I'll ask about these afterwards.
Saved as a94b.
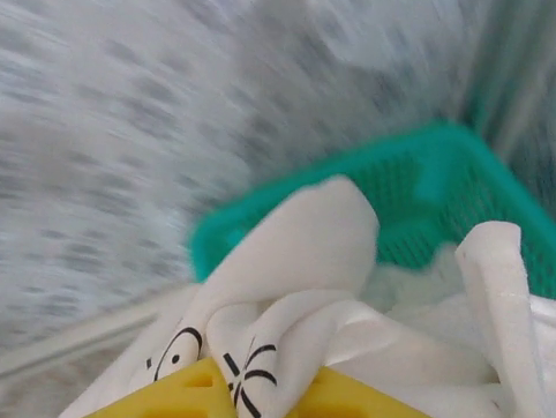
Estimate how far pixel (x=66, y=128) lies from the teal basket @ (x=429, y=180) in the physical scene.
About 31.3 centimeters.
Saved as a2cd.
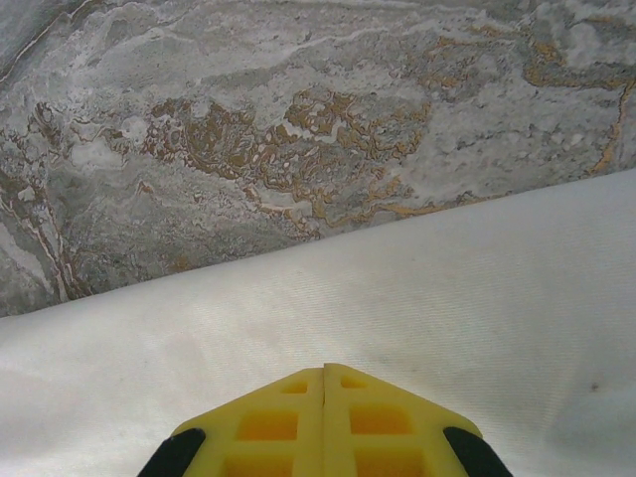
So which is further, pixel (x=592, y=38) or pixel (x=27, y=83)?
Pixel (x=27, y=83), by depth.
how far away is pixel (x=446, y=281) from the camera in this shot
10.1 centimeters.
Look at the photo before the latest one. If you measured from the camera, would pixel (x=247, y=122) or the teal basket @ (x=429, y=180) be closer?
That's pixel (x=247, y=122).
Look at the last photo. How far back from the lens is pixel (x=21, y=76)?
The camera is 21.3 centimeters from pixel (x=21, y=76).
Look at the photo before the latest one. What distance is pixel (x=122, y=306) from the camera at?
I'd estimate 47.6 centimeters.
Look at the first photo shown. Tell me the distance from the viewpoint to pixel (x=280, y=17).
I'd estimate 27.0 centimeters.
